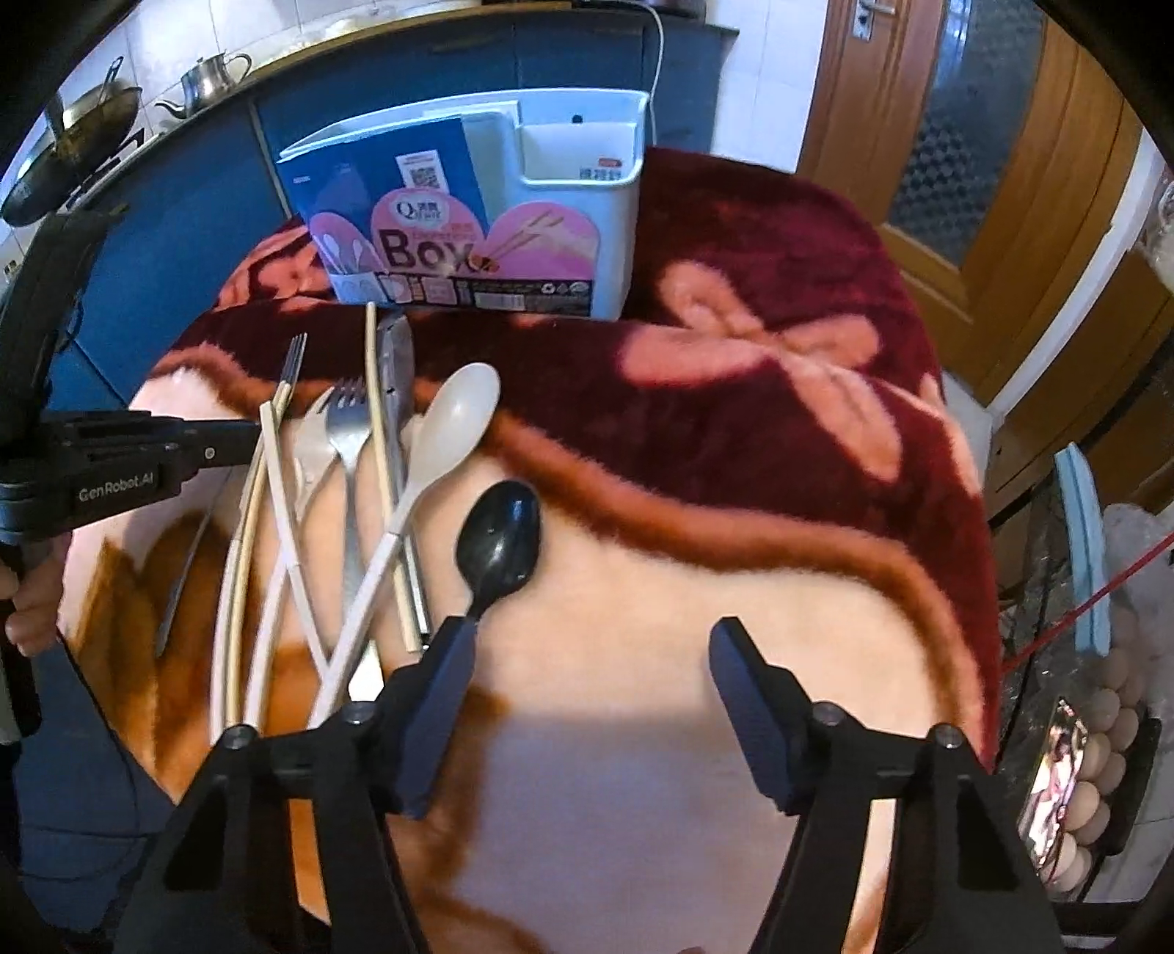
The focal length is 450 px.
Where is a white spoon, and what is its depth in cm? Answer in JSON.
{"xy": [458, 415], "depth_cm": 17.1}
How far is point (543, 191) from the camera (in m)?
0.155
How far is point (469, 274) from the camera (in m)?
0.196
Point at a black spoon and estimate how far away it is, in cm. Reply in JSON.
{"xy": [499, 541], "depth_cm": 14.4}
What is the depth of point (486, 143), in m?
0.130
